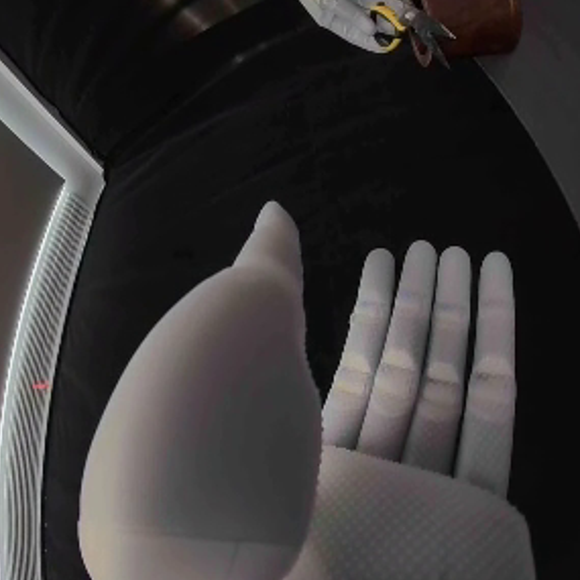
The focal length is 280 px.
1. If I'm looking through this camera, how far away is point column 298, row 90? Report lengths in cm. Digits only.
99.4
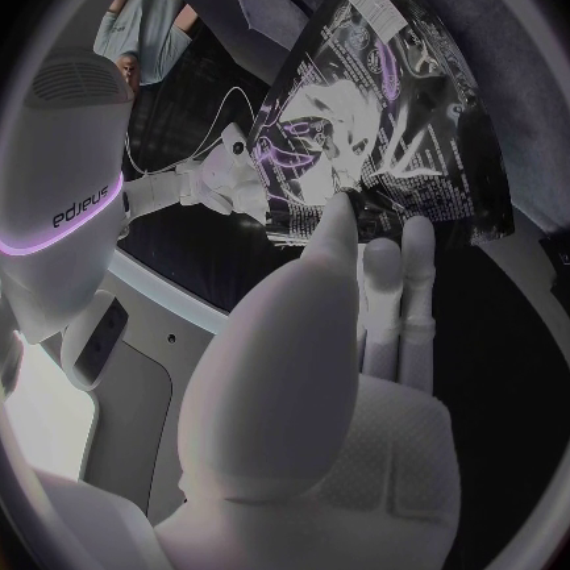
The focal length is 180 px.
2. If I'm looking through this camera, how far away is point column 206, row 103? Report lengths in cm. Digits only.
91.0
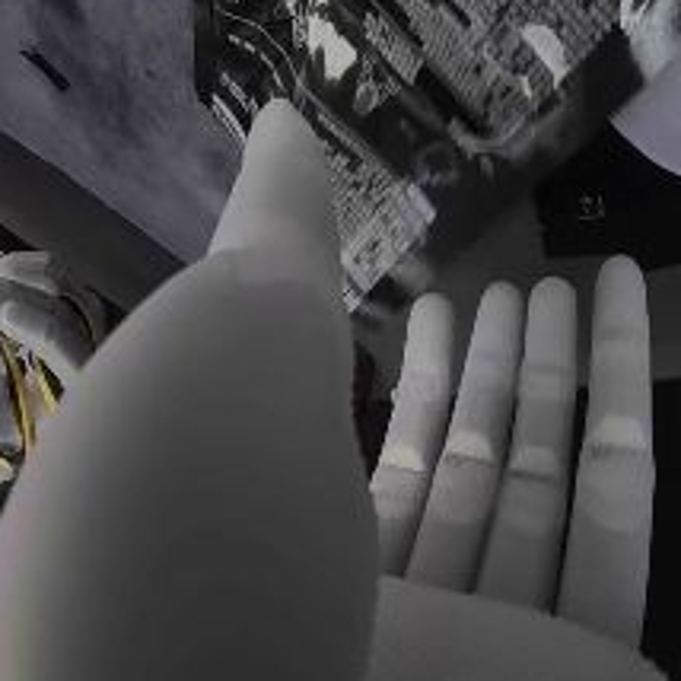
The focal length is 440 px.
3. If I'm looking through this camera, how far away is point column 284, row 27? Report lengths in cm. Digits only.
13.9
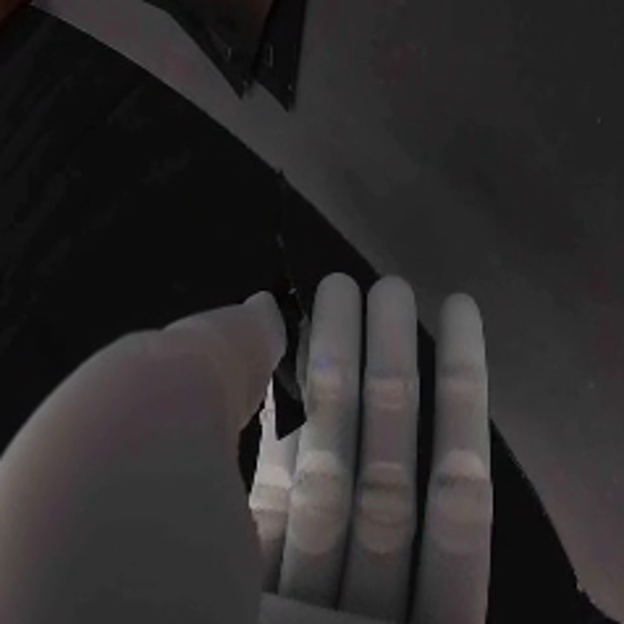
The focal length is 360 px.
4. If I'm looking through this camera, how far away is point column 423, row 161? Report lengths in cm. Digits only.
16.9
